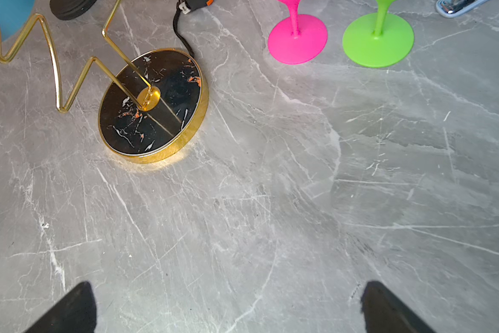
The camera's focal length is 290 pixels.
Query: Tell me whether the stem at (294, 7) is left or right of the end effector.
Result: right
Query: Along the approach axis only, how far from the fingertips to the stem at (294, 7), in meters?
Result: 0.281
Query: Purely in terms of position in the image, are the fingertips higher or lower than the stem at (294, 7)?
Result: lower
